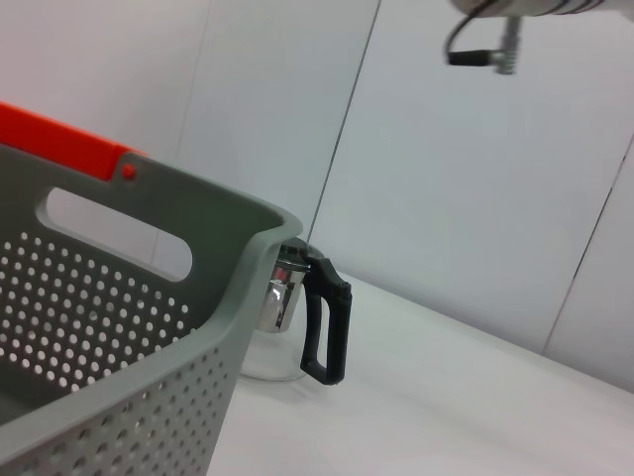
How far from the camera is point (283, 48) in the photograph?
0.702 metres

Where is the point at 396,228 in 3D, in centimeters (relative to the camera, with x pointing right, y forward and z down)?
(13.3, 93.4, -2.1)

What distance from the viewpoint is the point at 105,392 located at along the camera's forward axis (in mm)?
177

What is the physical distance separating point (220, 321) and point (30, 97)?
0.928 feet

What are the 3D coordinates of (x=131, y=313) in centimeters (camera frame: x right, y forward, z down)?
(-10.8, 36.3, 4.3)

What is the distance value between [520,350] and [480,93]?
367 millimetres

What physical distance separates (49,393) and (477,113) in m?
0.682

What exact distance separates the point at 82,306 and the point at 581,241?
0.697 metres

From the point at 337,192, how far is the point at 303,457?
55.9cm

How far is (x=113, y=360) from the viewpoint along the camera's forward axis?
0.374 meters

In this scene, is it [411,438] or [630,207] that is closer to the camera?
[411,438]

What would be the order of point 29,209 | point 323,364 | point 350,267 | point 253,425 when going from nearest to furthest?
point 29,209 < point 253,425 < point 323,364 < point 350,267

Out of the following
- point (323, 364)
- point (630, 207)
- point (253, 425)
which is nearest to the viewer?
point (253, 425)

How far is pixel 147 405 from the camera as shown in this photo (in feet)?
0.699

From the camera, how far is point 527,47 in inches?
32.48

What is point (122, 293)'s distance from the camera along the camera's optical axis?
14.38 inches

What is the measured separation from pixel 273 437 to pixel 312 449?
0.031 meters

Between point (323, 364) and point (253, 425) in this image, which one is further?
point (323, 364)

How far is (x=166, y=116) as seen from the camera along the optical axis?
0.567 m

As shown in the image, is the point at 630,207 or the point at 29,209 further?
the point at 630,207

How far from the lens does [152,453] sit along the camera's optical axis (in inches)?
9.13

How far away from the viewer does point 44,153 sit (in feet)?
1.219

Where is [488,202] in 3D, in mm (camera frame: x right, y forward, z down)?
(258, 878, -57)
